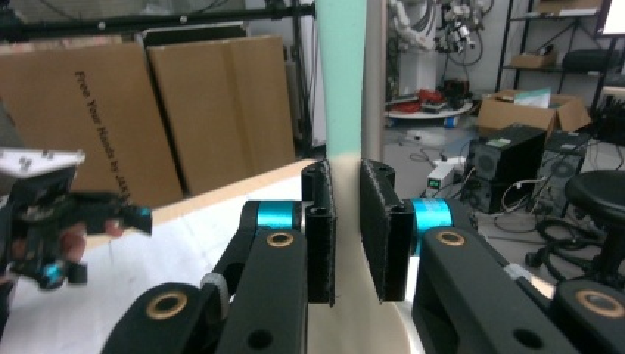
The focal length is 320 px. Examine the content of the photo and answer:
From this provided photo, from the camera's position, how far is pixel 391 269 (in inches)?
3.06

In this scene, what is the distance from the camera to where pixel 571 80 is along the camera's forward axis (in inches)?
92.18

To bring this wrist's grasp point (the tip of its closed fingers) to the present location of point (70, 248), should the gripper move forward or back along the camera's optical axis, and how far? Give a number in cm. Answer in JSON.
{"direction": "forward", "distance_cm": 24.7}

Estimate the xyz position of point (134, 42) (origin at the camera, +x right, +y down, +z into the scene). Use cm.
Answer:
(-94.0, -71.5, 168.9)

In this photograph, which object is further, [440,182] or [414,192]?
[414,192]

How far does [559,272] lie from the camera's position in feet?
3.949

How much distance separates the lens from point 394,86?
10.089 feet

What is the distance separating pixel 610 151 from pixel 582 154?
957 mm

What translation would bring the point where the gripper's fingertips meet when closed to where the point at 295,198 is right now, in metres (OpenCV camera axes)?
(-0.041, 0.036, 0.517)

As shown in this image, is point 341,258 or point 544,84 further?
point 544,84

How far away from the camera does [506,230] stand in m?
1.446

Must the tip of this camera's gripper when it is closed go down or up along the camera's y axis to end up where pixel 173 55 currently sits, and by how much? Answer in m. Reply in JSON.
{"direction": "up", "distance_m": 0.666}

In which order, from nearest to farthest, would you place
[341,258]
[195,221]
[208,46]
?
[341,258] → [195,221] → [208,46]

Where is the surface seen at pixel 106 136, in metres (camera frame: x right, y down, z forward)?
(-1.106, -0.217, 1.717)

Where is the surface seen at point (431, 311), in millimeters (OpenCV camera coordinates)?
(25, 28, 67)

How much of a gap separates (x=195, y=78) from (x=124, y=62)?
355 millimetres

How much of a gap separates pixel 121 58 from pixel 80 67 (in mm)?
191

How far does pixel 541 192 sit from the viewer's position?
1453mm

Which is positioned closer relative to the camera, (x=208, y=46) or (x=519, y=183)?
(x=519, y=183)

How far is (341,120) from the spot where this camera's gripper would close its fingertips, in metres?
0.028

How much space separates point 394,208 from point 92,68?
6.461 ft

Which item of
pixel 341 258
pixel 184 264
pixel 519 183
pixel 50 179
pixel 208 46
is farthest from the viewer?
pixel 208 46

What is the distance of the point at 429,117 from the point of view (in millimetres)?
2678

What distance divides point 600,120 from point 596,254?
53.77 inches

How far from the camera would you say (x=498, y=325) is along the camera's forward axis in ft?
0.144

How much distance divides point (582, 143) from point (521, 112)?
0.792 meters

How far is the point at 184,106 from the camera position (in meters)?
1.844
